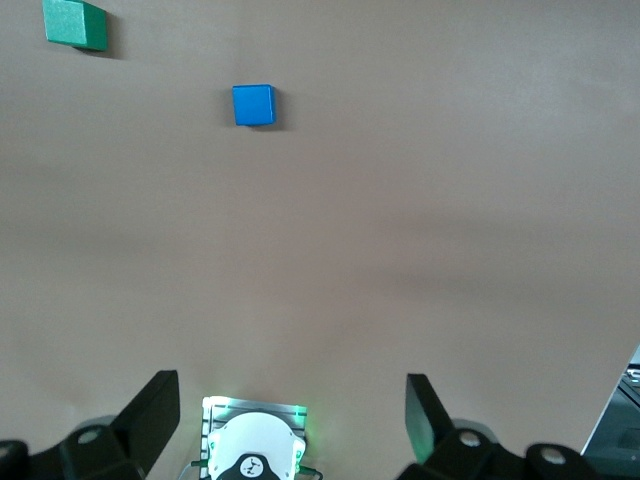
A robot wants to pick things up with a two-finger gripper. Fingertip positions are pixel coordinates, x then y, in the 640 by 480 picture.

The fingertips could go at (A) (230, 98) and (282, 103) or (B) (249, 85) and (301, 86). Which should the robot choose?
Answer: A

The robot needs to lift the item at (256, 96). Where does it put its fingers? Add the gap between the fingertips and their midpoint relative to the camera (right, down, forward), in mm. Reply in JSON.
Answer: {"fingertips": [[230, 106], [282, 104]], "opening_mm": 71, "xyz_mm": [-91, -187, 530]}

